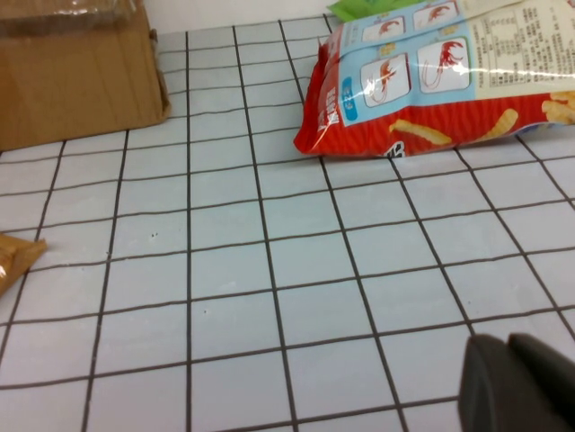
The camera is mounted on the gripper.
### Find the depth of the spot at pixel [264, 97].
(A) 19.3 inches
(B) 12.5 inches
A

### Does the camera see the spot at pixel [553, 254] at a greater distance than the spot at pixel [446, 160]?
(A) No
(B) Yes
A

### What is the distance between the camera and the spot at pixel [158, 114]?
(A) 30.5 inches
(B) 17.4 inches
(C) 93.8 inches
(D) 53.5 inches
B

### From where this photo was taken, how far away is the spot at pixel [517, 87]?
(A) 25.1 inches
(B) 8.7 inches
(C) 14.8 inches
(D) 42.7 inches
C

